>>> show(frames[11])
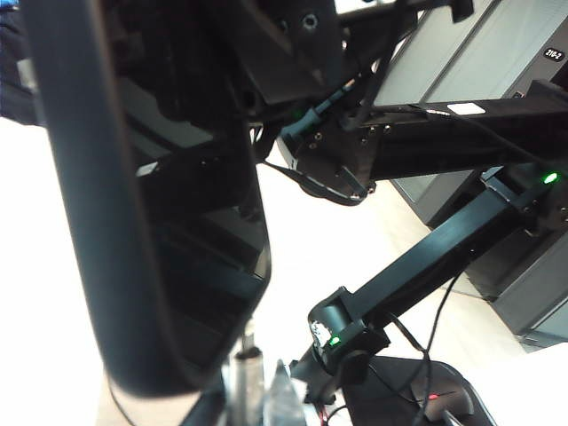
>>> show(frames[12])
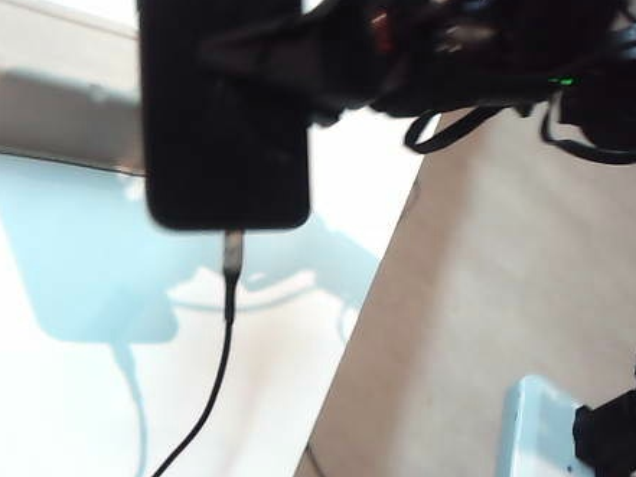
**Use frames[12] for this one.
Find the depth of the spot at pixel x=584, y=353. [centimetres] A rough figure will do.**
194 cm

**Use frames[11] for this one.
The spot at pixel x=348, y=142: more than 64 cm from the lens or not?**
no

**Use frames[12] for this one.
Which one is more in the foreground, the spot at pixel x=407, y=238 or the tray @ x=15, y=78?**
the tray @ x=15, y=78

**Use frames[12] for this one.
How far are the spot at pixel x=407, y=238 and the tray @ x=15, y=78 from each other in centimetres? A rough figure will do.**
148 cm

